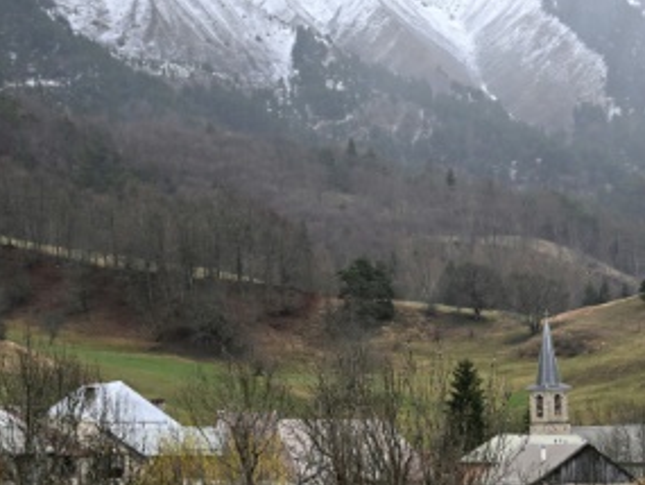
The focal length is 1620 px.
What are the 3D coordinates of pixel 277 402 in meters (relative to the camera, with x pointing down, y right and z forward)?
(5.03, -1.39, 51.89)

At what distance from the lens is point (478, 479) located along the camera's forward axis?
41261 mm

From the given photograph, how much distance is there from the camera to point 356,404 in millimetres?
41988

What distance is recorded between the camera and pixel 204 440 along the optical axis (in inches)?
2282

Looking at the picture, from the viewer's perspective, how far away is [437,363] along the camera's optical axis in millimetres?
75445

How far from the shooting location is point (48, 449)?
150 feet

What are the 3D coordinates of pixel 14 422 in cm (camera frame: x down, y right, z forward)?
(494, -840, 4613)

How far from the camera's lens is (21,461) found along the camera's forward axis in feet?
133

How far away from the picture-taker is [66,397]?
49.7 m

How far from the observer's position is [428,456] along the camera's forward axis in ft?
135

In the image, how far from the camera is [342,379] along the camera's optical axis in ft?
148

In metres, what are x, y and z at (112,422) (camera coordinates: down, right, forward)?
(6.07, -7.04, 56.20)
